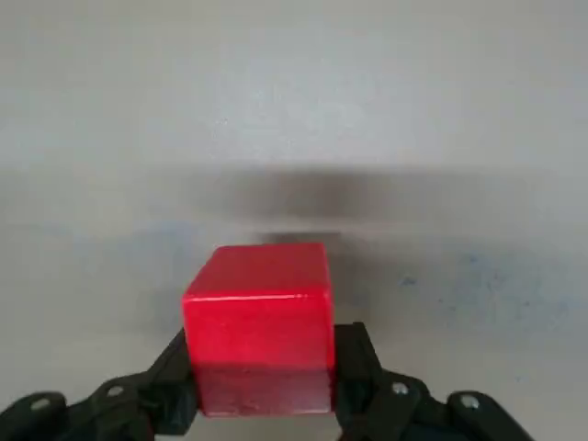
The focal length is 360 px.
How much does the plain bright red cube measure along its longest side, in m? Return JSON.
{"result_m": 0.066}
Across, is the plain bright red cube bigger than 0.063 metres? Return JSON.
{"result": false}
